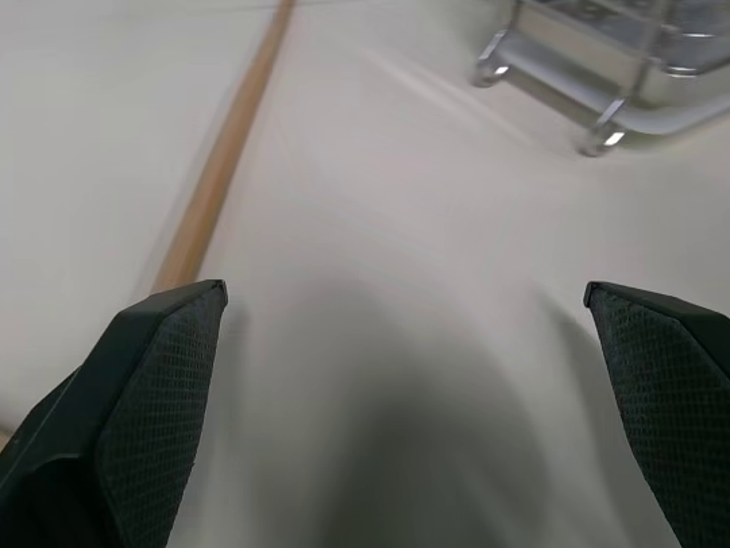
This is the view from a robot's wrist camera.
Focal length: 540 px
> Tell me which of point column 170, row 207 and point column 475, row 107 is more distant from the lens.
Looks like point column 475, row 107.
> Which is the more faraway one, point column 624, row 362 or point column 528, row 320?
The farther one is point column 528, row 320.
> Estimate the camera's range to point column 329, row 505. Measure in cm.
The camera is 9.6 centimeters from point column 329, row 505.
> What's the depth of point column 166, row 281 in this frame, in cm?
The depth is 12.8 centimeters.
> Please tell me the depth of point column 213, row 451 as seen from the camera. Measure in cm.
10.1 centimeters, roughly.
